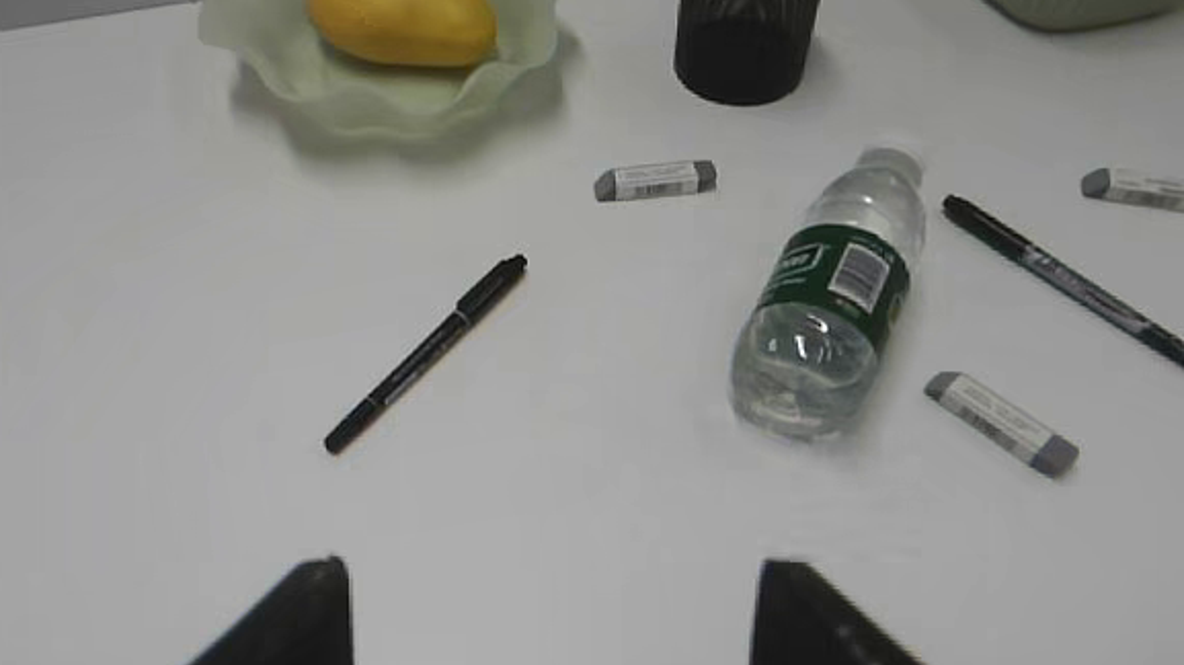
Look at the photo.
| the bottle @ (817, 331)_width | 5.5 centimeters |
